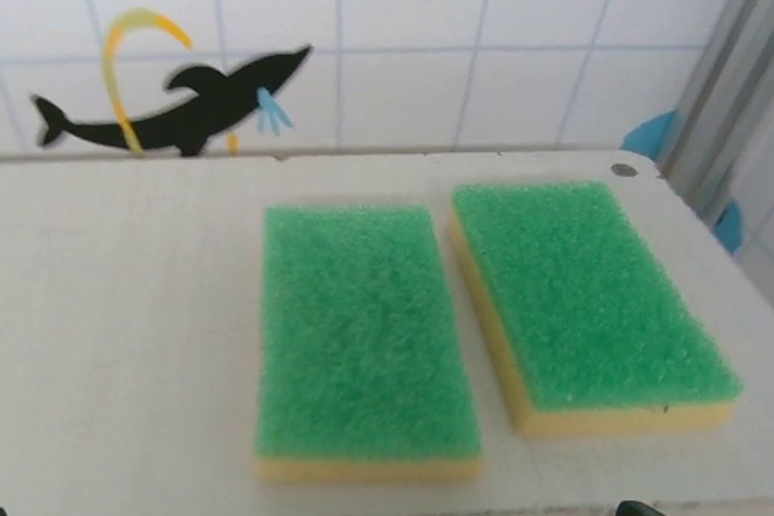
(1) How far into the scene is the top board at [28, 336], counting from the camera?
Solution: approximately 22.7 centimeters
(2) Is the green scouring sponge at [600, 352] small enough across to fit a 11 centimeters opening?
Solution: yes
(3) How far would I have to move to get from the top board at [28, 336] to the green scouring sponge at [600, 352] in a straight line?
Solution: approximately 20.2 centimeters
